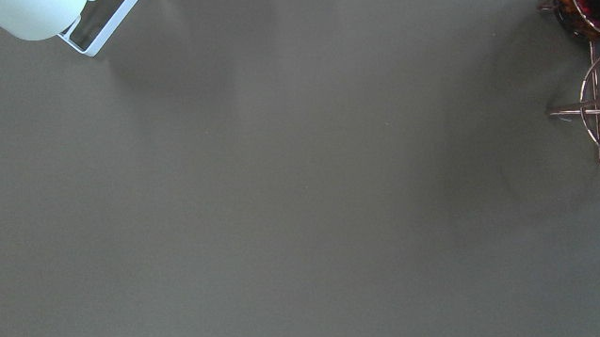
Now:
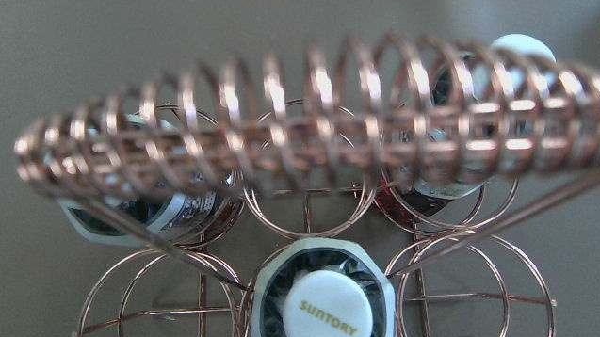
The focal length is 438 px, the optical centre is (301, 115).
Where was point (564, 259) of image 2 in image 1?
out of view
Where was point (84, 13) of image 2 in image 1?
out of view
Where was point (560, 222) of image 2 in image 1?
out of view
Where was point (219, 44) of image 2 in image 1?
out of view
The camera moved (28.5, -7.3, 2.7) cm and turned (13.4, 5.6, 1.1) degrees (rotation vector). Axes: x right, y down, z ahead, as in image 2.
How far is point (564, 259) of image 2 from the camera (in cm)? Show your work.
In image 1: out of view, so can't triangulate
Depth ~ 35.9 cm
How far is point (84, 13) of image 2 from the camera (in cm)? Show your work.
In image 1: out of view, so can't triangulate
Depth ~ 43.0 cm
